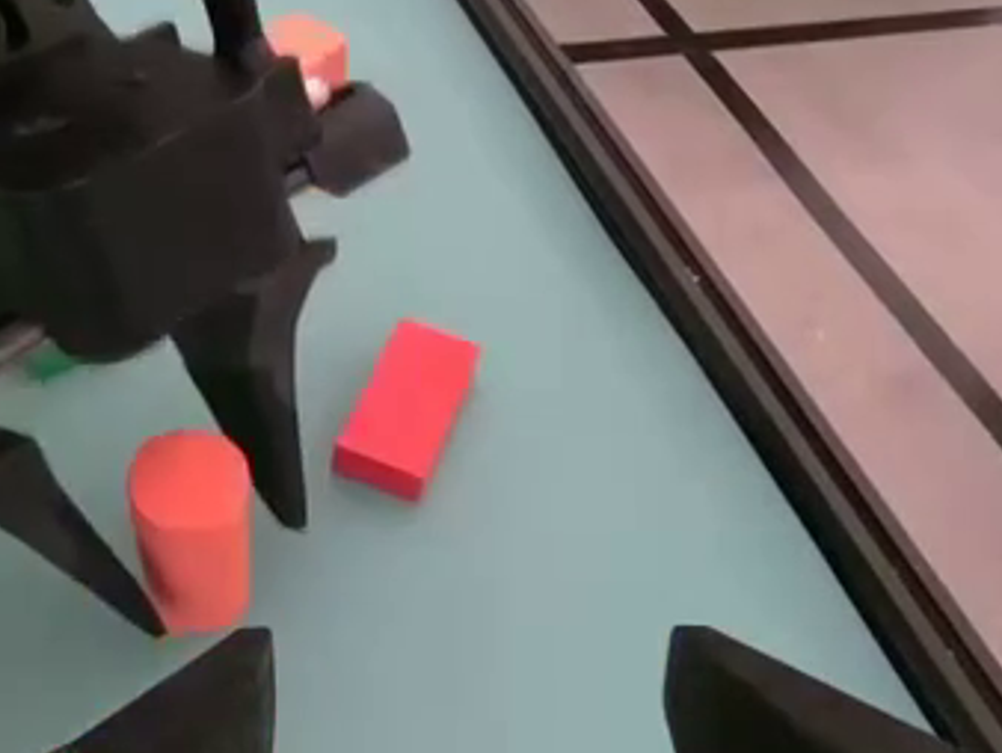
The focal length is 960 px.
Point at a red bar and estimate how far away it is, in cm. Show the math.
Position in the image: (404, 407)
Edges: (362, 388), (450, 429)
Size in pixels = √((450 − 362)² + (429 − 388)²) = 97 px
True size ≈ 3.1 cm
Depth = focal length × true size ÷ size in pixels = 960 × 3.1 ÷ 97 = 30.7 cm
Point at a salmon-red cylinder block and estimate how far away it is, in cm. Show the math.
Position in the image: (191, 532)
Edges: (131, 530), (247, 530)
Size in pixels = 247 − 131 = 116 px
True size ≈ 2.7 cm
Depth = focal length × true size ÷ size in pixels = 960 × 2.7 ÷ 116 = 22.3 cm
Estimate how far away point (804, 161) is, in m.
1.845
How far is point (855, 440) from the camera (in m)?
1.486
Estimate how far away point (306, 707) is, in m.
0.260
